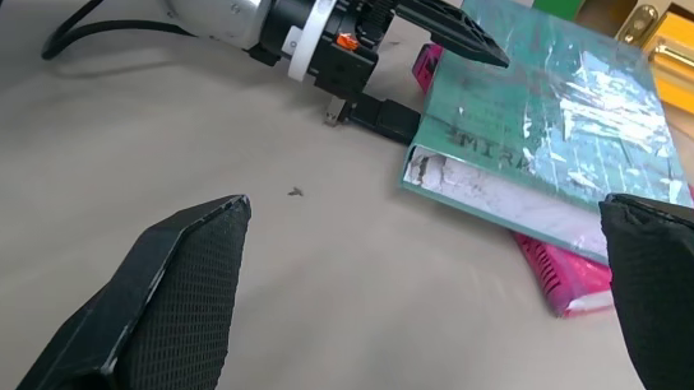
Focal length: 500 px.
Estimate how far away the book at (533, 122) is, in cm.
29.2
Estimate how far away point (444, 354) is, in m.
0.22
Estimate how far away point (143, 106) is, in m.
0.28
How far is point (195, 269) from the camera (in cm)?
7.7
